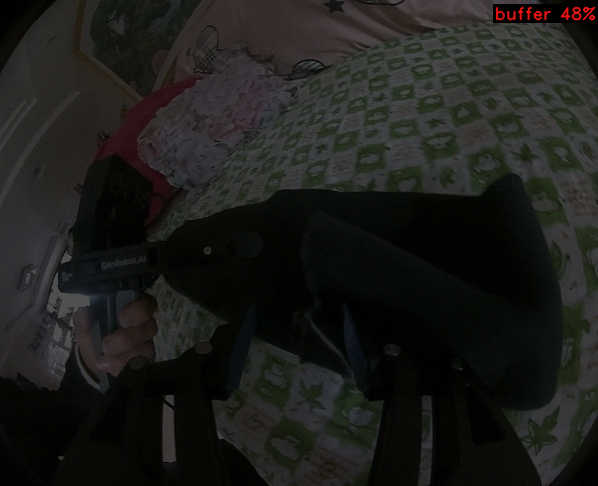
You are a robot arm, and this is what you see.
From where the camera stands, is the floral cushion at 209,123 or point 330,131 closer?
point 330,131

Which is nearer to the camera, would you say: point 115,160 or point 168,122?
point 115,160

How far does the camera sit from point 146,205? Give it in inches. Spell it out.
eight inches

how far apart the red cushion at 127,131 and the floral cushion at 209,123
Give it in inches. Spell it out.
thirteen inches

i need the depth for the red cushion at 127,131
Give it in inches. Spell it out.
twenty inches

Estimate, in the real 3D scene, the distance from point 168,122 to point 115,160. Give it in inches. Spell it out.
nineteen inches

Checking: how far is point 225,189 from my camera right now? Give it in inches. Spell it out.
eighteen inches

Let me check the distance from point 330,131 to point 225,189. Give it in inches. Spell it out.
ten inches

